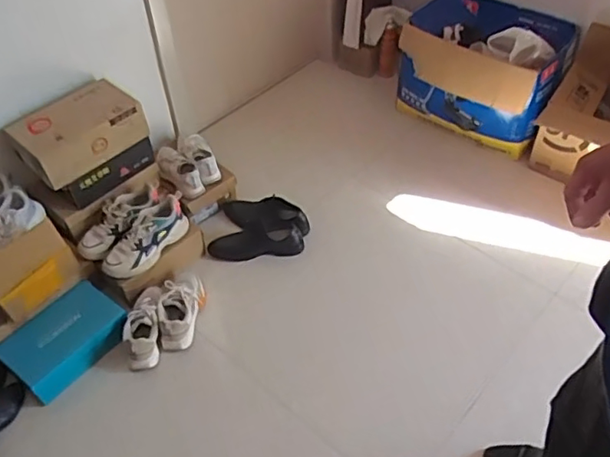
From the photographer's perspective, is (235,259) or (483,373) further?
(235,259)

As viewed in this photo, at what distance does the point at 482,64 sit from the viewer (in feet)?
6.714

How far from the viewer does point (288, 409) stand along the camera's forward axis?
5.302 ft

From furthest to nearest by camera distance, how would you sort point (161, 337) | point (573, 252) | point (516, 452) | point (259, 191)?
1. point (259, 191)
2. point (573, 252)
3. point (161, 337)
4. point (516, 452)

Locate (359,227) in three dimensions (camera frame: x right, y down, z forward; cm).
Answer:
(19.0, -0.4, 200.3)

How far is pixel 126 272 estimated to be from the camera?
166.6 centimetres

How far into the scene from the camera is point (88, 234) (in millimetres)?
1686

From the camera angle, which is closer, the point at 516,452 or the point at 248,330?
the point at 516,452

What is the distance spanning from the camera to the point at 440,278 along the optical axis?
1.864 m

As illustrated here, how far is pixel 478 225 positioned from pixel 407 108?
25.41 inches

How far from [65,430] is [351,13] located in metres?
1.860

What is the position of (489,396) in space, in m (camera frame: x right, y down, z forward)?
(0.511, 0.463, 1.580)

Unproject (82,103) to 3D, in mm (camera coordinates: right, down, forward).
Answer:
(-622, -349, 1649)

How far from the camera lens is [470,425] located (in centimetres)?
153.9

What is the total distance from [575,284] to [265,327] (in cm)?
96.7

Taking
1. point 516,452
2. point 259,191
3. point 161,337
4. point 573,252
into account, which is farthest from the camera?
point 259,191

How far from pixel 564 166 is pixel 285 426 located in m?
1.336

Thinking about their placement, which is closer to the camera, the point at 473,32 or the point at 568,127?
the point at 568,127

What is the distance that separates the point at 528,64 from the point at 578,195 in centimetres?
139.2

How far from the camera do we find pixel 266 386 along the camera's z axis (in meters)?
1.641

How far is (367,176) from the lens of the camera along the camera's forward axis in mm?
2245

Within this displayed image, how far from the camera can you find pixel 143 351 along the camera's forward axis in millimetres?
1566

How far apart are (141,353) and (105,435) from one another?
227 millimetres
